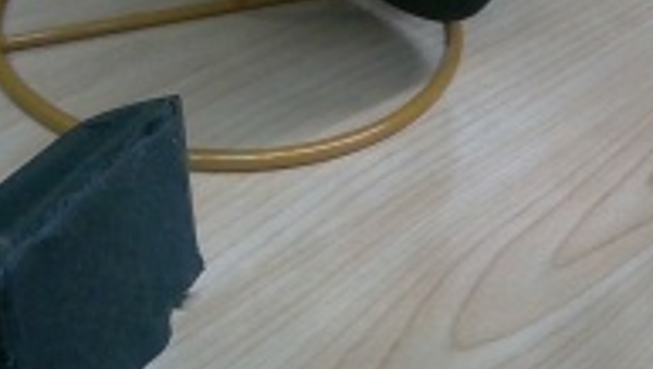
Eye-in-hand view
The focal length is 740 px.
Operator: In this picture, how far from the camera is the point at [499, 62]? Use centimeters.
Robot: 25.5
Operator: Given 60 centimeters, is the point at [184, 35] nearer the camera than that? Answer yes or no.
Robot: yes
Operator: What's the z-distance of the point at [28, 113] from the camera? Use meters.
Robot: 0.221
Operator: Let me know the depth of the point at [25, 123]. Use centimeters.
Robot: 22.0
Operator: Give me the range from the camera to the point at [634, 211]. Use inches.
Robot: 8.2
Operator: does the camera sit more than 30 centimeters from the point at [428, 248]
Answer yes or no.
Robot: no
